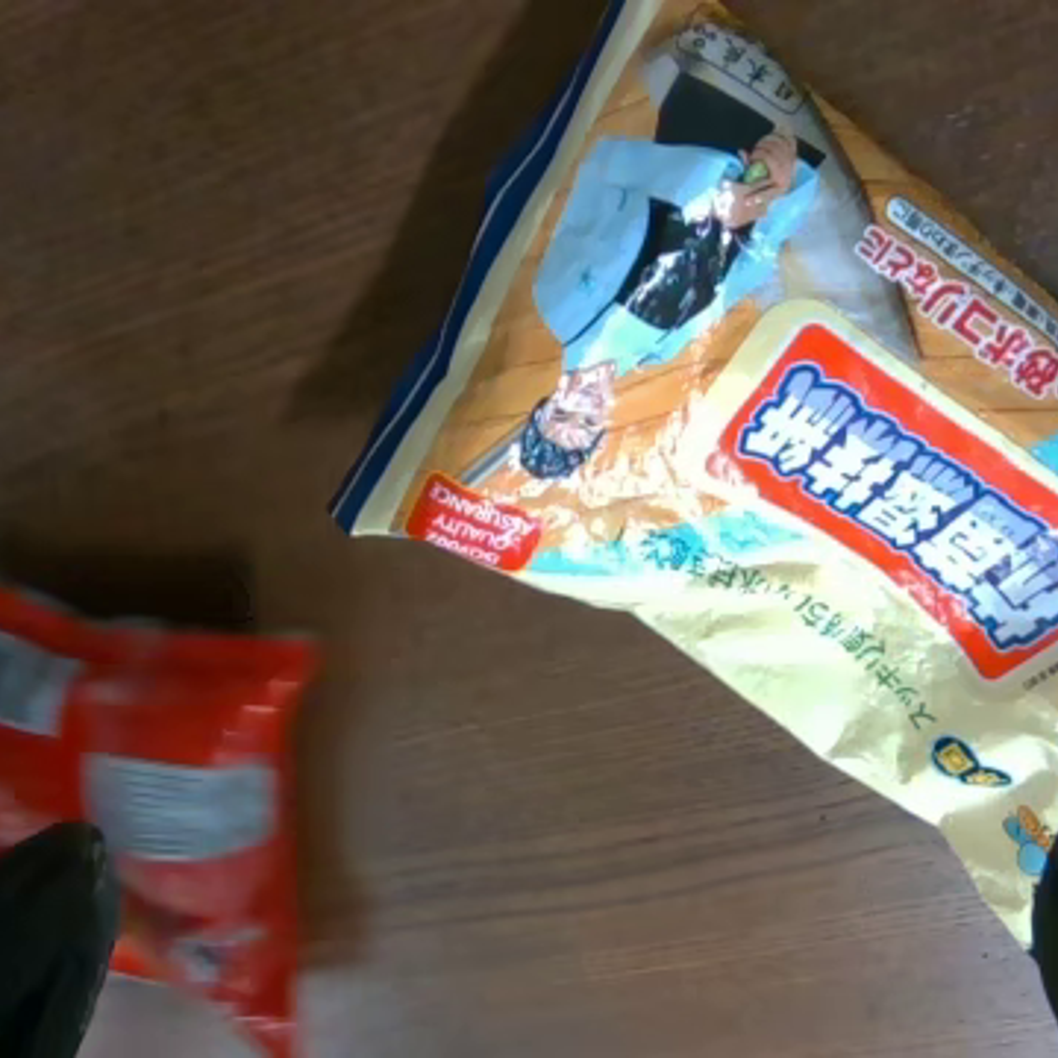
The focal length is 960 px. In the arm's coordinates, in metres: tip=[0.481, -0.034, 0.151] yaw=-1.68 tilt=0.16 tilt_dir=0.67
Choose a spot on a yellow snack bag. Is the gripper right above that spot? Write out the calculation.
Yellow snack bag: pixel (759, 421)
Going straight down, the gripper lands at: (632, 526)
Offset right in the image ≈ 0.024 m
Offset up in the image ≈ 0.025 m
Image right, in the arm's axes = (cos(yaw), sin(yaw)) = (cos(-1.68), sin(-1.68)) = (-0.109, -0.994)
Image up, in the arm's axes = (-sin(yaw), cos(yaw)) = (0.994, -0.109)
Move = offset right · image right + offset up · image up = 0.024 · (-0.109, -0.994) + 0.025 · (0.994, -0.109) = (0.022, -0.027) m
Goal = tip + move = (0.481, -0.034) + (0.022, -0.027) = (0.503, -0.061) m
Length of the move = √(0.022² + (-0.027)²) = 0.035 m
Lined up (within 0.02 m)? 0.035 ≥ 0.02, so no
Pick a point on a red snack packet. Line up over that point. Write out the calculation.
Red snack packet: pixel (113, 721)
Going straight down, the gripper lands at: (632, 526)
Offset right in the image ≈ -0.130 m
Offset up in the image ≈ -0.059 m
Image right, in the arm's axes = (cos(yaw), sin(yaw)) = (cos(-1.68), sin(-1.68)) = (-0.109, -0.994)
Image up, in the arm's axes = (-sin(yaw), cos(yaw)) = (0.994, -0.109)
Move = offset right · image right + offset up · image up = -0.130 · (-0.109, -0.994) + (-0.059) · (0.994, -0.109) = (-0.044, 0.136) m
Goal = tip + move = (0.481, -0.034) + (-0.044, 0.136) = (0.437, 0.102) m
Length of the move = √((-0.044)² + 0.136²) = 0.143 m
Lined up to begin with (within 0.02 m)? 0.143 ≥ 0.02, so no
